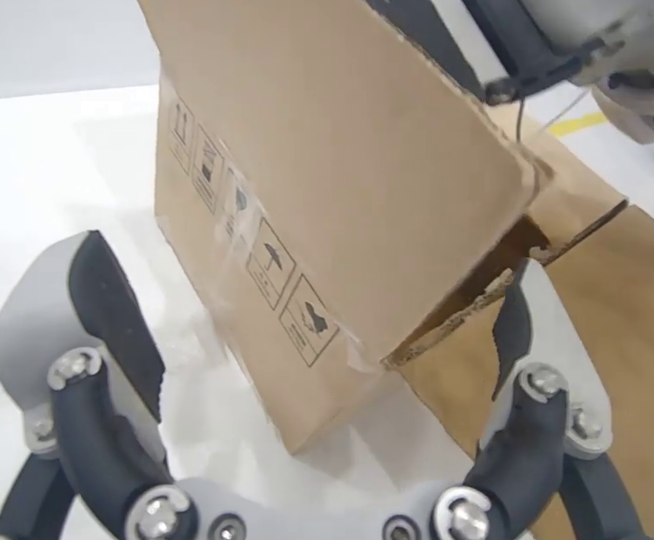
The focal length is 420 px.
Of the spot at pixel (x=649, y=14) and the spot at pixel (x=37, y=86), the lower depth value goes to the spot at pixel (x=649, y=14).
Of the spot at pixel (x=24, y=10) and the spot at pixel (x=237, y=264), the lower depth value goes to the spot at pixel (x=237, y=264).
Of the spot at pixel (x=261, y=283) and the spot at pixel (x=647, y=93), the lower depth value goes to the spot at pixel (x=647, y=93).
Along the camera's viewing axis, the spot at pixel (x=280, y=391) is 0.273 metres out.
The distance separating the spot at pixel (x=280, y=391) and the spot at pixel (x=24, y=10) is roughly 1.924 metres.
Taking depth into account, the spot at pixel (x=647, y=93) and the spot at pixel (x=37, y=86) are 1.613 metres apart.
